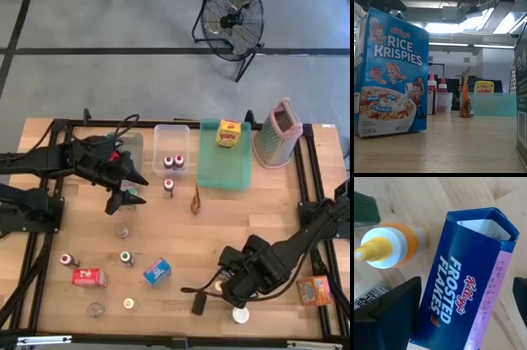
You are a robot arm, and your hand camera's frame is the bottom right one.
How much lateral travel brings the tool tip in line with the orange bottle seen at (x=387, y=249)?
5.1 centimetres to the left or so.
